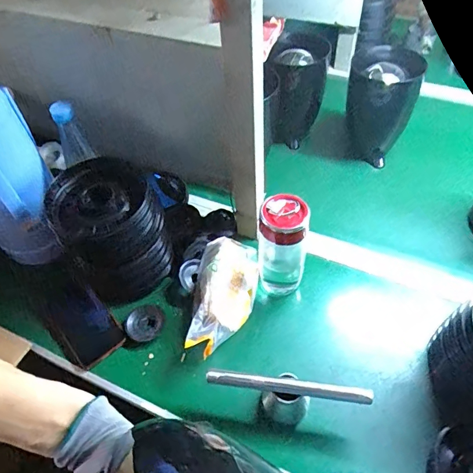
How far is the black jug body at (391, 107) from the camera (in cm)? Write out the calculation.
Opposite edges: (398, 45), (365, 162)
True size across the view ≈ 24.0 cm
Size in the image = sqrt((398 - 365)^2 + (162 - 45)^2) = 122 px
Focal length ≈ 410 px
Depth = focal length * true size / size in the image = 410 * 24.0 / 122 = 80.7 cm
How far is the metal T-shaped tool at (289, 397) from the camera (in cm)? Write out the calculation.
Opposite edges: (207, 371), (371, 404)
True size across the view ≈ 21.5 cm
Size in the image = sqrt((371 - 207)^2 + (404 - 371)^2) = 167 px
Depth = focal length * true size / size in the image = 410 * 21.5 / 167 = 52.8 cm
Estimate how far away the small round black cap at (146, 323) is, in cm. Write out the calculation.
Opposite edges: (123, 324), (163, 324)
True size across the view ≈ 6.2 cm
Size in the image = 163 - 123 = 40 px
Depth = focal length * true size / size in the image = 410 * 6.2 / 40 = 63.5 cm
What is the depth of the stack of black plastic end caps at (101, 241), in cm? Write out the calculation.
Opposite edges: (75, 163), (148, 294)
True size across the view ≈ 22.8 cm
Size in the image = sqrt((148 - 75)^2 + (294 - 163)^2) = 150 px
Depth = focal length * true size / size in the image = 410 * 22.8 / 150 = 62.3 cm
